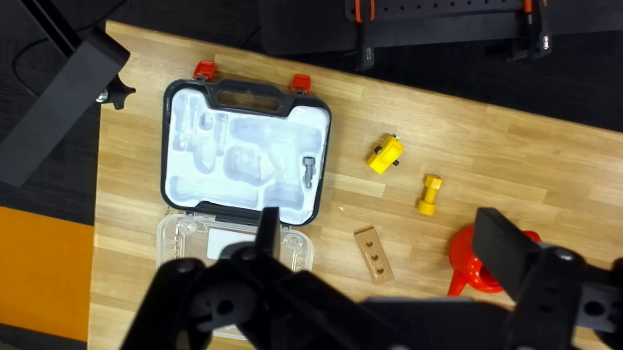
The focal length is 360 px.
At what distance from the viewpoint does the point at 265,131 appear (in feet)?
1.942

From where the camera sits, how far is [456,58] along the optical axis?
126.3cm

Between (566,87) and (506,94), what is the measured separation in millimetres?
206

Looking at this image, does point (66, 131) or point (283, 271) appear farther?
point (66, 131)

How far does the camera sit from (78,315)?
5.644 feet

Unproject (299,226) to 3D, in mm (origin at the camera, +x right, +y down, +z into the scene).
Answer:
(-23, 95, 686)

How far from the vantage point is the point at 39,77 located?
142.1 cm

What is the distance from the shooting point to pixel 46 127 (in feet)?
0.982

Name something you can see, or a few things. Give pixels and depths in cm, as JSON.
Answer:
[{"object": "yellow tape measure", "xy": [385, 155], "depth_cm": 59.6}, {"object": "grey bolt", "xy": [309, 171], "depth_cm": 61.0}, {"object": "box", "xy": [223, 210], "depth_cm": 63.9}]

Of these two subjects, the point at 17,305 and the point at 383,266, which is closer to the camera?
the point at 383,266

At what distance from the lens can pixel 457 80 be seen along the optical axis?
1282mm

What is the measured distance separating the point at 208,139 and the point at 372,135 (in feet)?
0.927

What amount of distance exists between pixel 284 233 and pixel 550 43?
0.540m

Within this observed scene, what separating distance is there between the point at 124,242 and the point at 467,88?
1186mm

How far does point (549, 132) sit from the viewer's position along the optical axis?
2.014ft

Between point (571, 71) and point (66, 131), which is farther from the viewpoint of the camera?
point (571, 71)

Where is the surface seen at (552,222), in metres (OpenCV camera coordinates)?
(0.441, 0.084, 0.654)

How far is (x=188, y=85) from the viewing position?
574 mm
